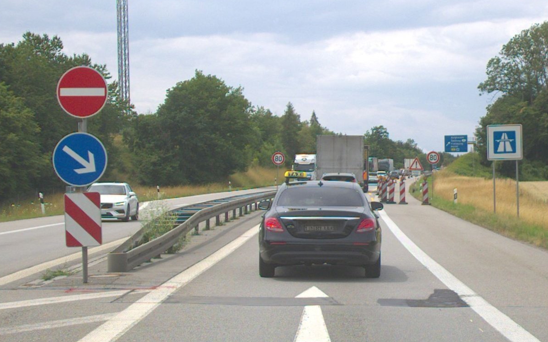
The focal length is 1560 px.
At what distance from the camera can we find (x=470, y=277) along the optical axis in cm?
2446

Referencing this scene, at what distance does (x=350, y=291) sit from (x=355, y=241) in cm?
86

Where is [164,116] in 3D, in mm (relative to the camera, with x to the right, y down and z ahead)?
(-1561, -781, 22477)

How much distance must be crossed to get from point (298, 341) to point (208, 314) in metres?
2.87

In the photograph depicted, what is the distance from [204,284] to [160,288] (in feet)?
3.12

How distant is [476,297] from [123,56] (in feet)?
21.1

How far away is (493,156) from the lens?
5610 cm

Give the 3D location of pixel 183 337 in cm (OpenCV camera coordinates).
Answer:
(-87, 158, 1498)

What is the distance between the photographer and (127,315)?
56.6 feet

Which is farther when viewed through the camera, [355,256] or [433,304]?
[355,256]

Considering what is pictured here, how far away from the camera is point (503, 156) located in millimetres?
56190

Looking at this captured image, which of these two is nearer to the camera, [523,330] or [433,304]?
[523,330]

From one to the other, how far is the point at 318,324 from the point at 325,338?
1342mm

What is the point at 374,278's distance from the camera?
23.9m

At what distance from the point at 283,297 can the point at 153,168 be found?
10.5ft

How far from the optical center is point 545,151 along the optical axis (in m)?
56.0

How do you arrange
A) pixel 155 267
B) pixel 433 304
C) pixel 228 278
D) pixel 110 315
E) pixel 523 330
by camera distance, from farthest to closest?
pixel 155 267, pixel 228 278, pixel 433 304, pixel 110 315, pixel 523 330

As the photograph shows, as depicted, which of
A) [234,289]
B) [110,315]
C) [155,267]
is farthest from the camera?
[155,267]

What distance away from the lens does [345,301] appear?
765 inches

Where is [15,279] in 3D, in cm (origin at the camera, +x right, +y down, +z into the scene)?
(-381, 159, 2319)

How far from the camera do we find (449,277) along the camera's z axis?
24.5 meters

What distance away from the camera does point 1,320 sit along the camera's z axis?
54.3ft
